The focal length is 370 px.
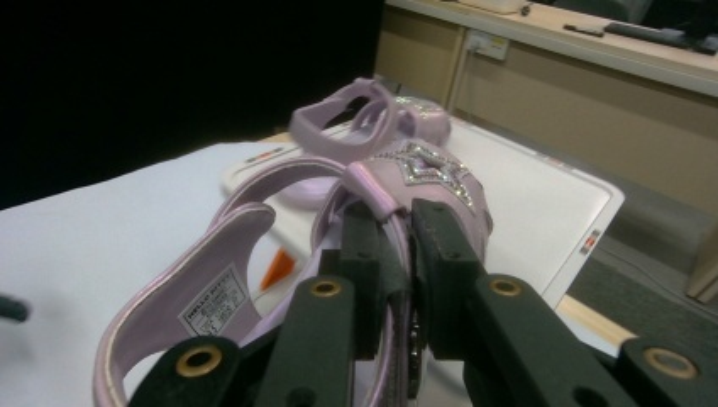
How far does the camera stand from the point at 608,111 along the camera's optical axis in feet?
4.303

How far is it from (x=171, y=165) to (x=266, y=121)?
0.790 m

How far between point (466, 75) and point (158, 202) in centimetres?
146.0

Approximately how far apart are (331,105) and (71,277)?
35.1 centimetres

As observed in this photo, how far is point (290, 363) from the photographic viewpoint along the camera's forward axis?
5.3 centimetres

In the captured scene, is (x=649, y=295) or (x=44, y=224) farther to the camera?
(x=649, y=295)

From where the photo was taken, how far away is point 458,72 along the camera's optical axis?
162.5 cm

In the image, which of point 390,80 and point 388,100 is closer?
point 388,100

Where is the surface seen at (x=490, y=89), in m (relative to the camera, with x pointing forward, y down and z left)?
(1.580, -0.491, -0.567)

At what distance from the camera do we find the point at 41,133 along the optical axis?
85.1 cm

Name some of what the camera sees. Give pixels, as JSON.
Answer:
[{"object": "star ornament", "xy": [424, 167]}]

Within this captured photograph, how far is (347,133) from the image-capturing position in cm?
35.2

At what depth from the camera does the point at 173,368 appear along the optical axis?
0.180 ft

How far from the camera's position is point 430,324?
0.077 m

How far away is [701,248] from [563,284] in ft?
6.295

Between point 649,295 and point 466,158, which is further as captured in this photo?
point 649,295

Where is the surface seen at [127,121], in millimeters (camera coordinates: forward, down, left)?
(974, -219, 614)

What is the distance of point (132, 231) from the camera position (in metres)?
0.458
